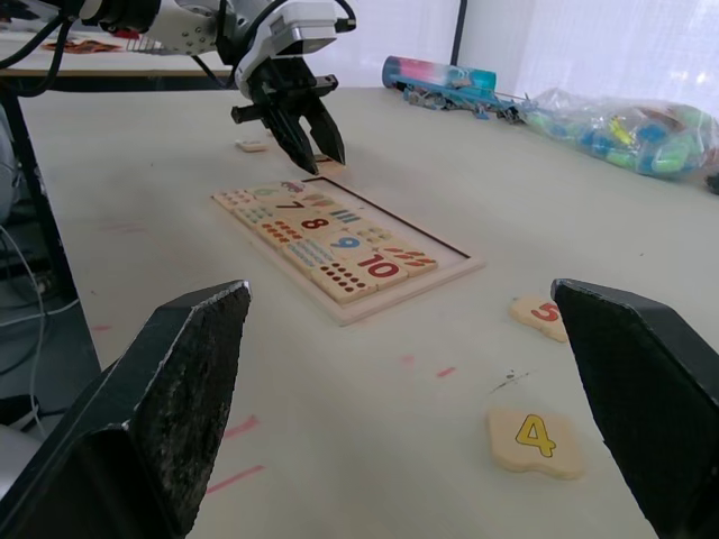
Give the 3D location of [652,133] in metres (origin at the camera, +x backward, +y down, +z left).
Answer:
(-0.545, -0.169, -0.368)

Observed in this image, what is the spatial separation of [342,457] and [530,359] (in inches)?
4.54

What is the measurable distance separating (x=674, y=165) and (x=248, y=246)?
0.510 metres

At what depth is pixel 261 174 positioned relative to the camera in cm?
42.5

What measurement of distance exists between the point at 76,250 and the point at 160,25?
0.722 feet

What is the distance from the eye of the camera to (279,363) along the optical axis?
0.211 metres

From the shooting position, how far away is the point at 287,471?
162mm

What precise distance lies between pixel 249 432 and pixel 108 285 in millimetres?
139

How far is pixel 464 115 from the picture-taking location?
771 millimetres

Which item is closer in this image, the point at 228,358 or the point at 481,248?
the point at 228,358

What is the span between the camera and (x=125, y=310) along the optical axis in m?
0.234

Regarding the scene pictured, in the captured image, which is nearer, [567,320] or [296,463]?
[567,320]

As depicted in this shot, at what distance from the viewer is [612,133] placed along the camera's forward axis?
0.580m

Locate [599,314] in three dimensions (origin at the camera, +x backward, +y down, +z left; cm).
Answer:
(-8.3, 0.9, -4.5)

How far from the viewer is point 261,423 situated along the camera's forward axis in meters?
0.179

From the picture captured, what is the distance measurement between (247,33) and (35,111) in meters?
0.376

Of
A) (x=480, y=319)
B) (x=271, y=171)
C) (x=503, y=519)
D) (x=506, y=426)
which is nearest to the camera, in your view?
(x=503, y=519)

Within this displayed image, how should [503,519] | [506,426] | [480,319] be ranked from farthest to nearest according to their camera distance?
[480,319]
[506,426]
[503,519]

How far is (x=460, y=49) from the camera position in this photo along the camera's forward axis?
103.6 centimetres

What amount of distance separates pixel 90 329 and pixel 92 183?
0.701 ft

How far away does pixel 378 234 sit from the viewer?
327mm

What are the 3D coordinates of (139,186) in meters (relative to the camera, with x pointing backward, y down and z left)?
(-0.379, -0.070, 0.191)

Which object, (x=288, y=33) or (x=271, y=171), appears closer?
(x=288, y=33)
